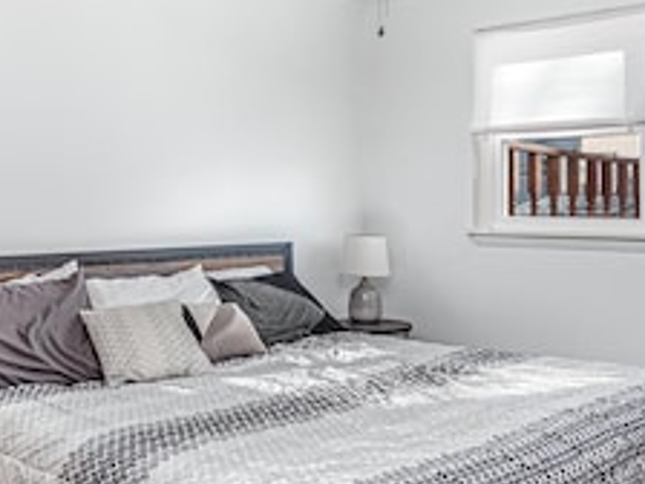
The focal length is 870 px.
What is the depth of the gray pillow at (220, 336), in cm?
353.9
